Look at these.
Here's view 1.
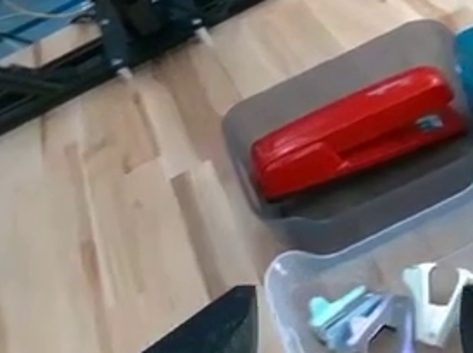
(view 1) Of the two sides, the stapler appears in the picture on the right.
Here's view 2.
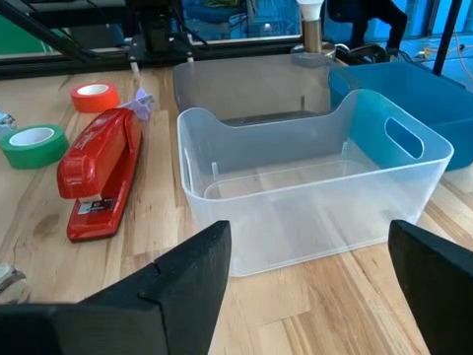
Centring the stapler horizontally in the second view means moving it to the right.
